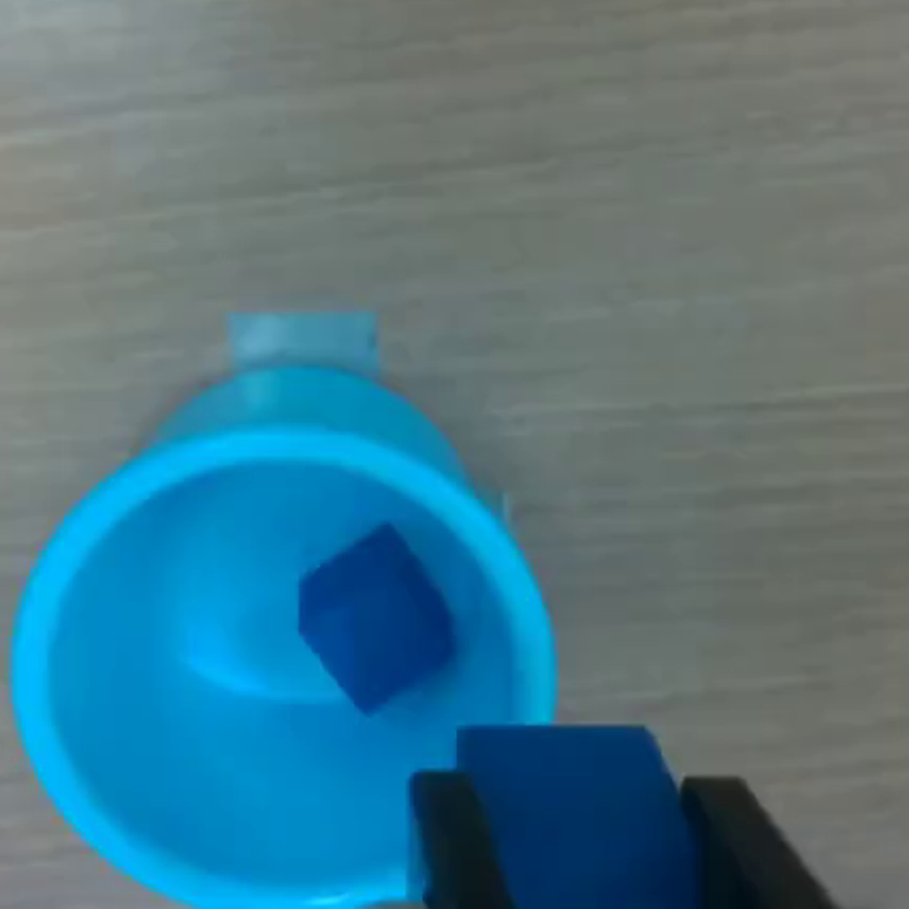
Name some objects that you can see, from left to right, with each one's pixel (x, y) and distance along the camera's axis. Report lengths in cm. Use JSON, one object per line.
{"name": "light blue cup", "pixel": [169, 700], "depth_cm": 29.1}
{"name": "blue tape", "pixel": [348, 340], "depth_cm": 29.5}

